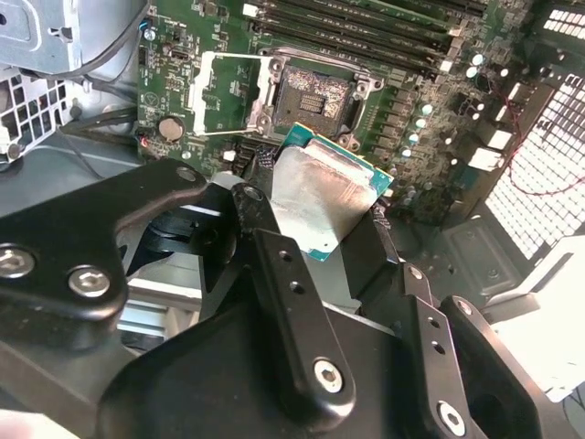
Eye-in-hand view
Q: distance camera pixel (x=393, y=353)
[centimetres] A rough figure will do. Say it as you would aloud.
A: Eight centimetres.
Q: Find the distance between pixel (x=506, y=62) and the camera. [centimetres] A rough figure will do. Say it as you would aloud.
A: Twenty-eight centimetres.
Q: What depth does the camera see pixel (x=529, y=142) at? [centimetres] A rough figure will do. Say it as you would aloud.
A: Twenty-seven centimetres.
Q: How far apart, point to point, are pixel (x=34, y=236) and pixel (x=529, y=142)? [centimetres] A rough figure will do. Say it as you would aloud.
A: Thirty-two centimetres.
Q: Estimate the distance that separates pixel (x=109, y=257) and pixel (x=506, y=62). [centimetres] A rough figure will do. Say it as you would aloud.
A: Thirty-two centimetres.
Q: Pixel (x=335, y=254) is how far from pixel (x=393, y=353)? [centimetres] A rough figure will do. Say it as you would aloud.
A: Twenty-two centimetres.
Q: Let me know the depth of pixel (x=414, y=72). [centimetres] A rough figure will do. Say it as you would aloud.
A: Twenty-nine centimetres.
Q: Which sits closer to the camera, pixel (x=34, y=236) or pixel (x=335, y=254), in this frame?
A: Pixel (x=34, y=236).
